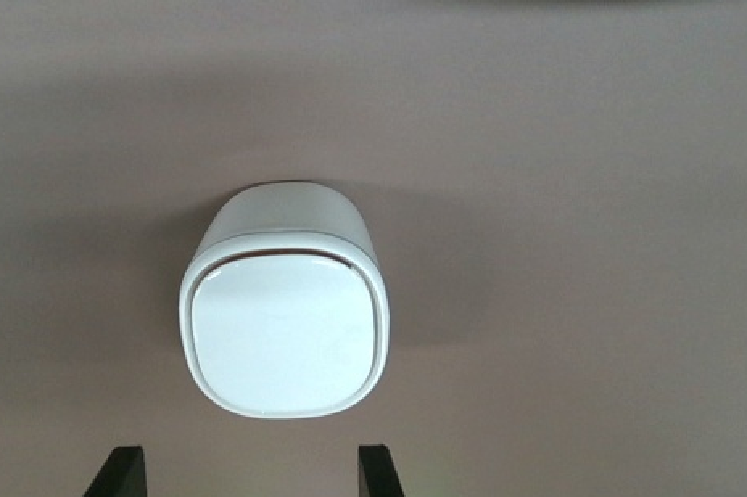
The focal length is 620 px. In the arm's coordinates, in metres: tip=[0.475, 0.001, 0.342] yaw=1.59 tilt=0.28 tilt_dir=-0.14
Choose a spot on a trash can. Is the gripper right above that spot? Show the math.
Trash can: pixel (287, 316)
Spot straight below the gripper: (302, 137)
Error right in the picture ≈ -0.007 m
Error up in the picture ≈ -0.081 m
Picture right, in the arm's axes = (cos(yaw), sin(yaw)) = (cos(1.59), sin(1.59)) = (-0.019, 1.000)
Picture up, in the arm's axes = (-sin(yaw), cos(yaw)) = (-1.000, -0.019)
Move = error right × picture right + error up × picture up = -0.007 × (-0.019, 1.000) + (-0.081) × (-1.000, -0.019) = (0.081, -0.005) m
New position = tip + move = (0.475, 0.001) + (0.081, -0.005) = (0.556, -0.004) m
Distance to move = √(0.081² + (-0.005)²) = 0.081 m
Lined up (within 0.02 m)? 0.081 ≥ 0.02, so no
